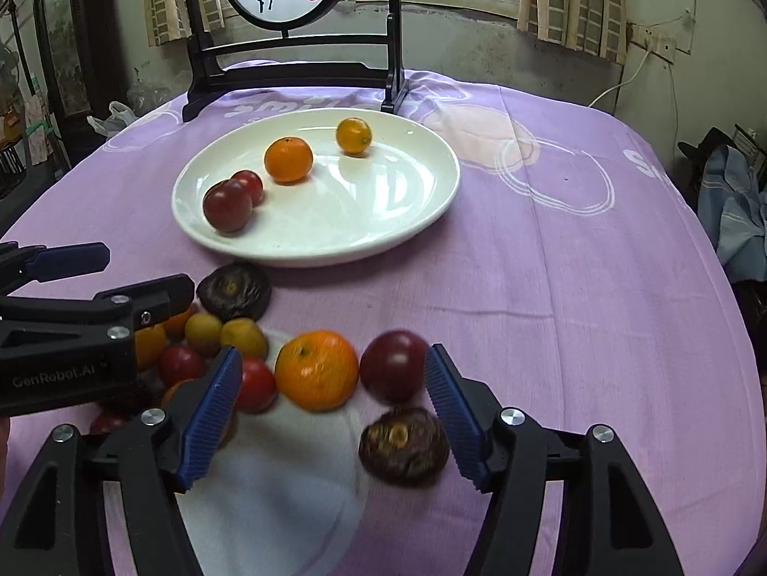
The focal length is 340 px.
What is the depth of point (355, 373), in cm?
16.1
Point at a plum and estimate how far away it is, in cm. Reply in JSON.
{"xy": [394, 366], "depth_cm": 15.1}
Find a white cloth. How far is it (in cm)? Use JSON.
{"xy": [268, 493], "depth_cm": 13.6}
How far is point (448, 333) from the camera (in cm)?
19.4
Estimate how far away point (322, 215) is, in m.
0.272
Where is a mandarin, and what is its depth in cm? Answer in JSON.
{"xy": [317, 370], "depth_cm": 15.5}
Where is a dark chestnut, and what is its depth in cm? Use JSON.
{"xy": [404, 447], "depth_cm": 13.1}
